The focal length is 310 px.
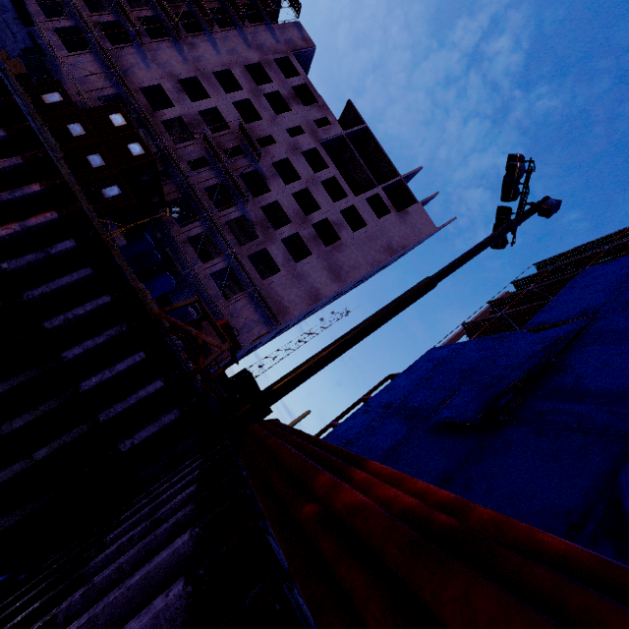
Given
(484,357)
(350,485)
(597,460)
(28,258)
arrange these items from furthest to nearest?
(484,357)
(597,460)
(28,258)
(350,485)

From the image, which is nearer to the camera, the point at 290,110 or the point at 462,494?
the point at 462,494

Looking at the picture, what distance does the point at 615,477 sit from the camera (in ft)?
23.6

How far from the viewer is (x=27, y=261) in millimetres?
4480

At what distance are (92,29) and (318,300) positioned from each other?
33097 millimetres

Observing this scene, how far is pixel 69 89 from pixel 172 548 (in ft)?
136

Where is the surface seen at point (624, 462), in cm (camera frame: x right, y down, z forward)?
(728, 347, 739)

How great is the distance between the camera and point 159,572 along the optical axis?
5.26ft

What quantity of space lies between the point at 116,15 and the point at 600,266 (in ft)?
161

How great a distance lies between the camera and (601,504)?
270 inches

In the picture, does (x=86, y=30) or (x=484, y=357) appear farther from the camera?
(x=86, y=30)

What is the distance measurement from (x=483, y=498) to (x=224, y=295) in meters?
37.1

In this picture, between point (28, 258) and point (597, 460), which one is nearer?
point (28, 258)

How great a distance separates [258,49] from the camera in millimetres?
37094

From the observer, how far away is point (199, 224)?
29953mm

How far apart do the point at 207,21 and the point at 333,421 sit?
148 feet

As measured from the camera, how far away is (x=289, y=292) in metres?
31.2

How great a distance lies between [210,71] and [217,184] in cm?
1371

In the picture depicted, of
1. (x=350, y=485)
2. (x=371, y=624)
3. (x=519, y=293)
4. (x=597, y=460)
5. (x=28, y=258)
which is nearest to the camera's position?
(x=371, y=624)

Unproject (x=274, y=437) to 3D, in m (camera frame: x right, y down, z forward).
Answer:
(-0.39, 1.22, 3.12)

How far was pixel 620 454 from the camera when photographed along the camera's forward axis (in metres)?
7.66

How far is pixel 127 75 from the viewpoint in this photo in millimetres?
31203

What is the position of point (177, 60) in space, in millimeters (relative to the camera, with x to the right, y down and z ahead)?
(-14536, -26935, 33344)
